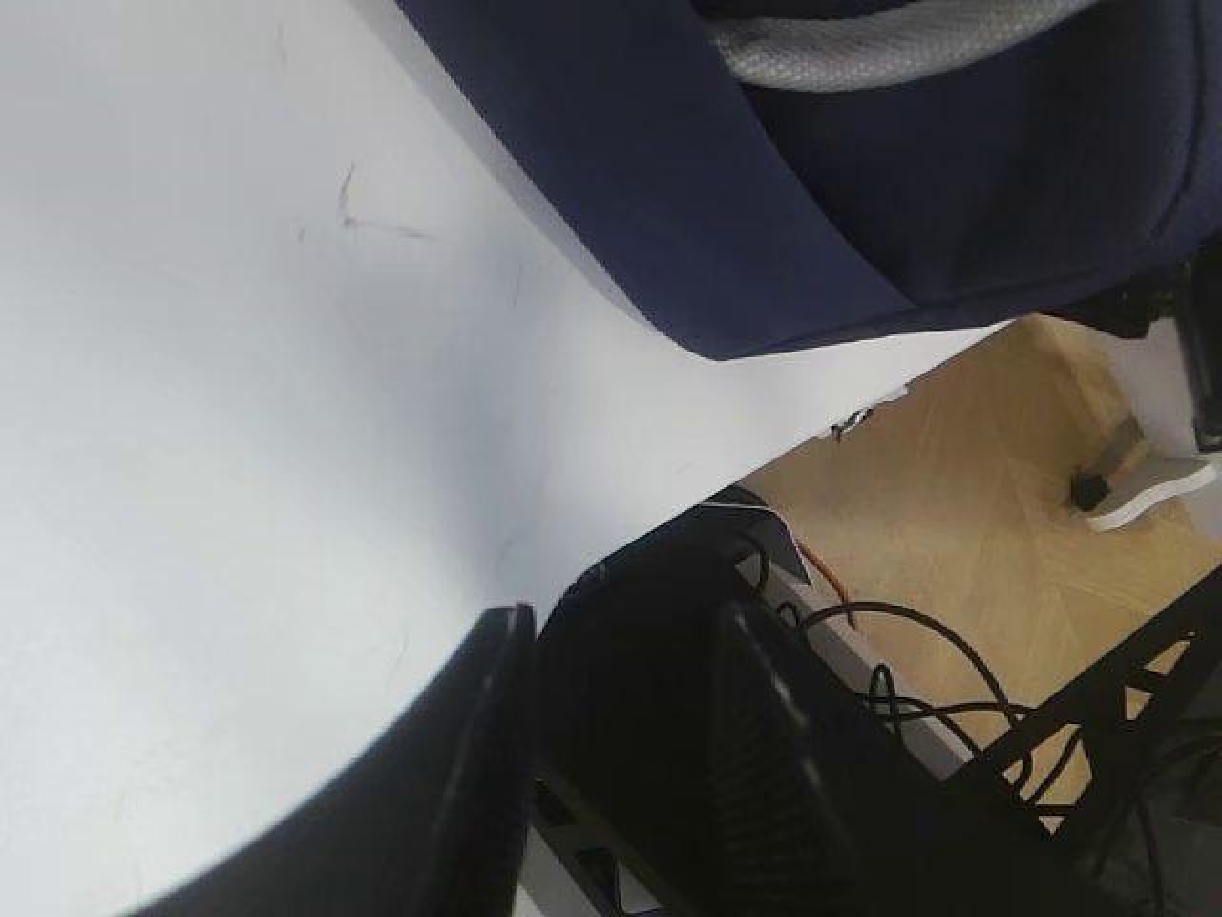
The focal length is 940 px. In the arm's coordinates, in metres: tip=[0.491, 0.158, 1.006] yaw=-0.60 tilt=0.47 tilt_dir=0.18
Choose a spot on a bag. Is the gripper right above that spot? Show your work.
Bag: at (860, 172)
Spot straight below the gripper: (405, 493)
Offset right in the picture ≈ 0.093 m
Offset up in the picture ≈ 0.090 m
Picture right, in the arm's axes = (cos(yaw), sin(yaw)) = (cos(-0.60), sin(-0.60)) = (0.825, -0.565)
Picture up, in the arm's axes = (-sin(yaw), cos(yaw)) = (0.565, 0.825)
Move = offset right * picture right + offset up * picture up = 0.093 * (0.825, -0.565) + 0.090 * (0.565, 0.825) = (0.128, 0.022) m
Target = tip + move = (0.491, 0.158) + (0.128, 0.022) = (0.619, 0.180) m
Length of the move = sqrt(0.128^2 + 0.022^2) = 0.130 m
Lined up (within 0.02 m)? 0.130 >= 0.02, so no
